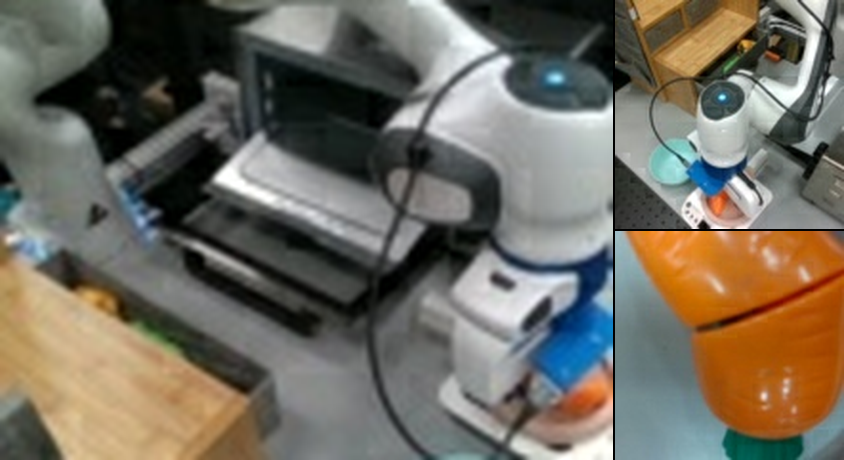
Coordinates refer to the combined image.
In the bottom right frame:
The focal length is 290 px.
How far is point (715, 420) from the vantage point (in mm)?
96

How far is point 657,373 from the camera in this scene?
89 mm

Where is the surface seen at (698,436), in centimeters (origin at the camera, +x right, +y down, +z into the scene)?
(-1.4, 2.7, 9.7)

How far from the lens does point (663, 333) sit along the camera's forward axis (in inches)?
3.34

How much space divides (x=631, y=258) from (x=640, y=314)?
0.049 ft

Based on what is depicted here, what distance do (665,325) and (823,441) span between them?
2.48 inches

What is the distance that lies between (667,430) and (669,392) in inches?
0.57

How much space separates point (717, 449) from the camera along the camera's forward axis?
98mm

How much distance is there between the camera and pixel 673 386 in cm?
9.1

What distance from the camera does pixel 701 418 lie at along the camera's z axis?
0.314 feet

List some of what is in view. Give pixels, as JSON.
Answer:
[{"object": "carrot", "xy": [759, 336]}]

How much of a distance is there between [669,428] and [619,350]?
3.0 cm

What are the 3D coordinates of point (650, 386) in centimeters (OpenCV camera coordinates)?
(-2.8, 1.0, 9.1)

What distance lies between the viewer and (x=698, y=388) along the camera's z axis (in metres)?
0.092

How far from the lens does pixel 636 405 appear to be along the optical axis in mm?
93
